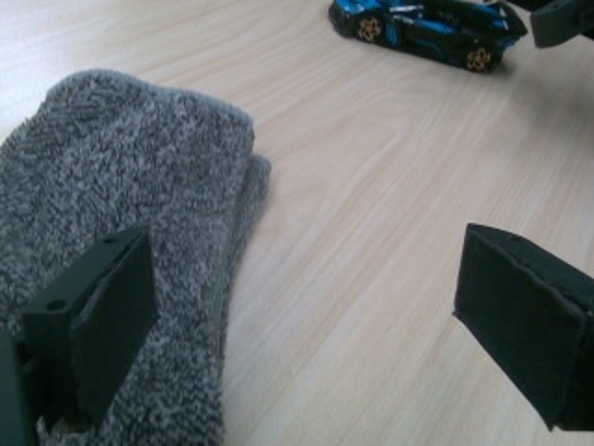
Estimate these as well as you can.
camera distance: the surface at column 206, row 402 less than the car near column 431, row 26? yep
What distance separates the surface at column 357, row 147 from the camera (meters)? 0.242 m
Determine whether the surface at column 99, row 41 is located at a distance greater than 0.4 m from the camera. nope
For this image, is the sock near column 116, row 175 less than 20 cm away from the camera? yep
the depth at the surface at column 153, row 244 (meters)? 0.131 m
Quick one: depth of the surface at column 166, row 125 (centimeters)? 15.6 cm
